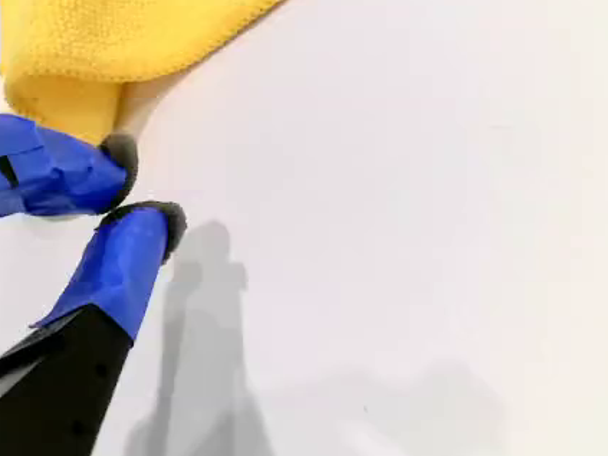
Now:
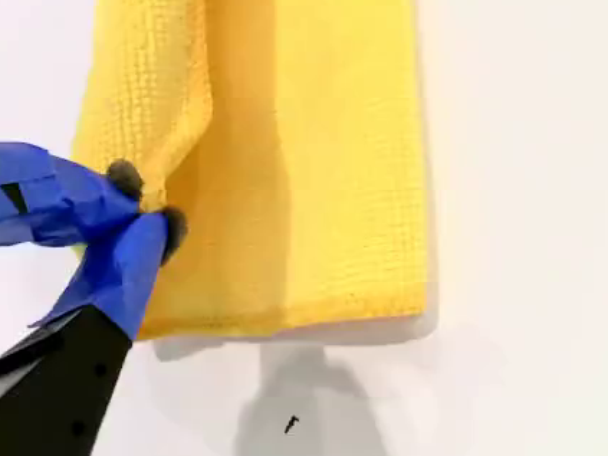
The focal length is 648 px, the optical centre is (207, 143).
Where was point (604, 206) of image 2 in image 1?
[284, 133]
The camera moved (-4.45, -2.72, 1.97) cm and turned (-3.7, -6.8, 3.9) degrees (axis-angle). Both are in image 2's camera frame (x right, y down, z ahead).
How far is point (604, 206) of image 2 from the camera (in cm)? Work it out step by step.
In image 1: (284, 133)
Lens distortion: small
With the camera's turn undone = (284, 133) rotated by (3.7, 6.8, -3.9) degrees = (362, 82)
Parallax in x = 362 - 604 = -242 px
Pixels from centre = 362 - 207 = 155 px
Depth = (focal length × move right - pixels from centre × move ahead) / parallax = (648 × (-4.45) - 155 × 1.97) / (-242) = (-2883.6 - 305.35) / (-242) = -3188.95 / (-242) = 13.2 cm
